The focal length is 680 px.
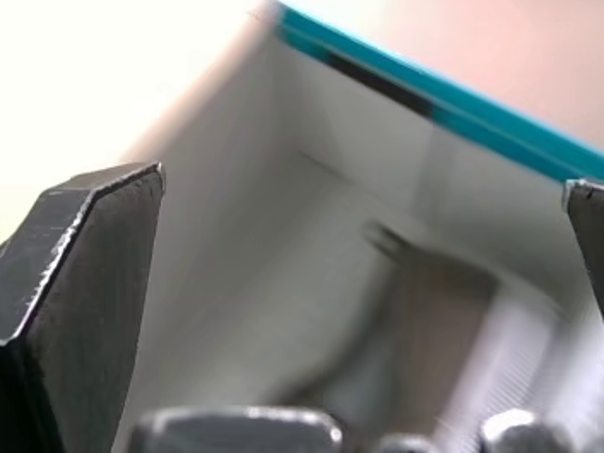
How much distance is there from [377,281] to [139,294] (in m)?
0.184

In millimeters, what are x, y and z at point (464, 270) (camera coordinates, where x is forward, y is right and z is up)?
(266, 64, -17)

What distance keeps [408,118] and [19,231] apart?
6.44 inches

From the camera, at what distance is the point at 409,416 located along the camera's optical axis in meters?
0.247

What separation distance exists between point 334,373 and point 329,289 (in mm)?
32

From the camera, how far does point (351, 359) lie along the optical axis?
0.847ft

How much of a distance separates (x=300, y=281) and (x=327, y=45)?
0.102 meters

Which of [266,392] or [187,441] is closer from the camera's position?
[187,441]

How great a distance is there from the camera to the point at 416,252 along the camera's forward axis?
0.271 metres

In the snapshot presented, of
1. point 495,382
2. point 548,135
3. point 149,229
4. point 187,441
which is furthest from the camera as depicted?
point 495,382

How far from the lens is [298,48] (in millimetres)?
213

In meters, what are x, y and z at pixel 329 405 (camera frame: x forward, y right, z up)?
(0.252, 0.010, -0.065)

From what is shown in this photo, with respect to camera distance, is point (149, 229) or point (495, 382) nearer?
point (149, 229)

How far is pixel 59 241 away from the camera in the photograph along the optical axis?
69 mm

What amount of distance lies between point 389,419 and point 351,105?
11.3 centimetres

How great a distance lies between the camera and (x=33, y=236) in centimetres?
7.0

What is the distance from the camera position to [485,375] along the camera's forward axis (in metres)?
0.250

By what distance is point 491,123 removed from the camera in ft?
0.641

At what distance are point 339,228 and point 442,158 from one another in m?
0.065

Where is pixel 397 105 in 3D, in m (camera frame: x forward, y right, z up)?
(0.213, 0.031, 0.039)

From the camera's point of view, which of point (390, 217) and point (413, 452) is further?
point (390, 217)

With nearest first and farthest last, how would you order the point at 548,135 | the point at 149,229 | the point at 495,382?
1. the point at 149,229
2. the point at 548,135
3. the point at 495,382

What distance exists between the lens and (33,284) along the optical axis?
6.4 cm
